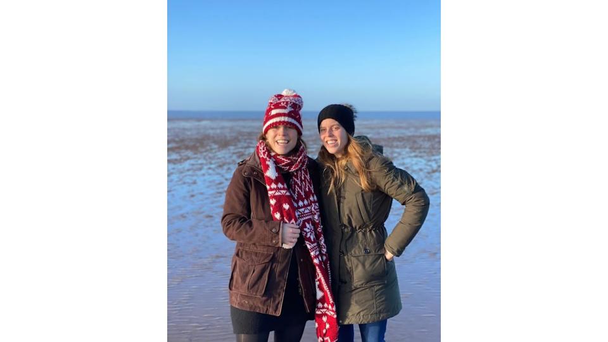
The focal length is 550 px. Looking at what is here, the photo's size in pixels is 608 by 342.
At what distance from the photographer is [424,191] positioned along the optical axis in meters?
2.56

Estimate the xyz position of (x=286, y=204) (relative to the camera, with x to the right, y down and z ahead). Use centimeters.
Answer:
(-8, 15, 242)

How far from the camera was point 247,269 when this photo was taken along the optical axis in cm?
244

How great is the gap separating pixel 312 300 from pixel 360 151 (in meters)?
0.72

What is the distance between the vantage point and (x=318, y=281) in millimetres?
2510

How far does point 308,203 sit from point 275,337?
67 centimetres

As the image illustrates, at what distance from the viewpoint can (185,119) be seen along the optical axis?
39.2 metres

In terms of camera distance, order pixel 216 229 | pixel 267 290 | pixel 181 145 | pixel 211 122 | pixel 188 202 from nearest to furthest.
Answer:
1. pixel 267 290
2. pixel 216 229
3. pixel 188 202
4. pixel 181 145
5. pixel 211 122

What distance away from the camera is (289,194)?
2.46m

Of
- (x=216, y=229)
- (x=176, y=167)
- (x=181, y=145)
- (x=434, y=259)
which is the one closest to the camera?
(x=434, y=259)

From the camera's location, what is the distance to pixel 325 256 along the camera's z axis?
8.29 feet

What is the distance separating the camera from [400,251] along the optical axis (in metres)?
2.51

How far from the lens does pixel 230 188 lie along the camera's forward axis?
8.14 feet

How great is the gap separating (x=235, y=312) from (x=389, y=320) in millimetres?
1877

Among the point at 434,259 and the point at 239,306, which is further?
the point at 434,259

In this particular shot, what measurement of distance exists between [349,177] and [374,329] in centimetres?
73

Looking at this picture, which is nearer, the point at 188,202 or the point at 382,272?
the point at 382,272

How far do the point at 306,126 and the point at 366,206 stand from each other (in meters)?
23.2

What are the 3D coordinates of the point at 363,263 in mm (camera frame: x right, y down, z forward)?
(274, 426, 2529)

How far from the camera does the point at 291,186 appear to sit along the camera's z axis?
8.21ft

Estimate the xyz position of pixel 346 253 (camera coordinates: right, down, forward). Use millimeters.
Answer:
(195, 381, 2539)

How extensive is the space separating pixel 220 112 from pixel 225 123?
100ft

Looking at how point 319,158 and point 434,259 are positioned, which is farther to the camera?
point 434,259
